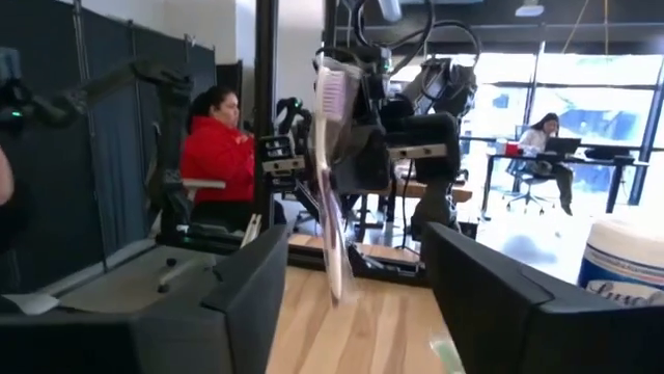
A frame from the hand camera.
What's the distance to the surface at column 597, row 160 from the camera position, in centimetres?

339 cm

So how far away from us is the surface at column 78, row 222 in this picture, in centimetres?

223 cm

how far between the surface at column 519, row 179 and the surface at column 452, row 164
I need it in centimetres.

387 cm

Hey, which is nearer the camera, the surface at column 276, row 115 or the surface at column 519, row 179?

the surface at column 276, row 115

Pick the nearer of the surface at column 545, row 122 and the surface at column 452, row 164.

the surface at column 452, row 164

